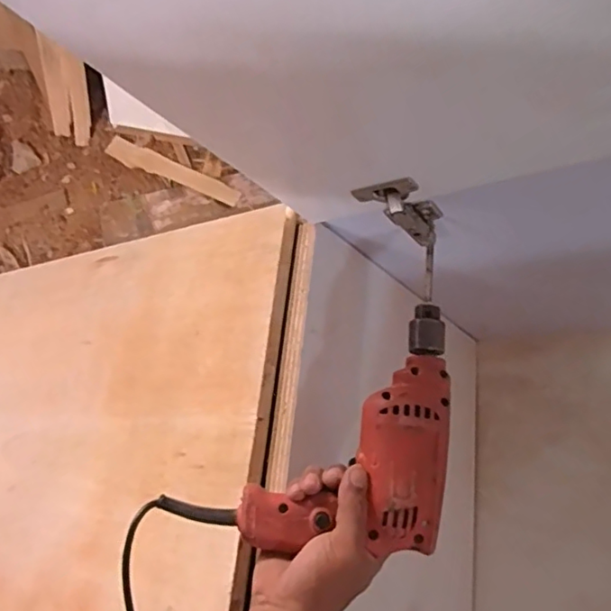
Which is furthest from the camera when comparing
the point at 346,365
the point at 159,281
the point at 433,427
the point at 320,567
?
the point at 159,281

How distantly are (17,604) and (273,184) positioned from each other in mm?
556

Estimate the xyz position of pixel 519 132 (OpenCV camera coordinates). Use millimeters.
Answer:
(156, -127, 422)

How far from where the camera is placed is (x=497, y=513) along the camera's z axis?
85.0cm

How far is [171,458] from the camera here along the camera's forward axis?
1.937 feet

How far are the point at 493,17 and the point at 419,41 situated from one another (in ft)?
0.14

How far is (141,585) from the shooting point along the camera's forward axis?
55.3 centimetres

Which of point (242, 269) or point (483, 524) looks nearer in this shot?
point (242, 269)

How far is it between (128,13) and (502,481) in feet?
2.57

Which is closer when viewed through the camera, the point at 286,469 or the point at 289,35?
the point at 289,35

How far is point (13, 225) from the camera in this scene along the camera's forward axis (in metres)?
1.61

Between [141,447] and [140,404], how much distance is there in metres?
0.05

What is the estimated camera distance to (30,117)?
1.71 metres

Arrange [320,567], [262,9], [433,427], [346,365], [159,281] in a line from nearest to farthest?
[262,9], [320,567], [433,427], [346,365], [159,281]

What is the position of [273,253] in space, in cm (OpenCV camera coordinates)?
(-3.3, -5.4, 60.0)

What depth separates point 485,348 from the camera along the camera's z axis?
0.93 m

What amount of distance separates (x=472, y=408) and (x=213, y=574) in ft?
1.66

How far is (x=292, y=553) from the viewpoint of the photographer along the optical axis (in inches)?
18.12

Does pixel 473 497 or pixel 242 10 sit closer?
pixel 242 10

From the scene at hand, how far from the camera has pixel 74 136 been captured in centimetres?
167.3

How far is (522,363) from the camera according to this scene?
2.936ft

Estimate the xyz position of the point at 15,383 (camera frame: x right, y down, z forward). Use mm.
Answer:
(-413, 111, 824)

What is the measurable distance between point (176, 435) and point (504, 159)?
1.335ft
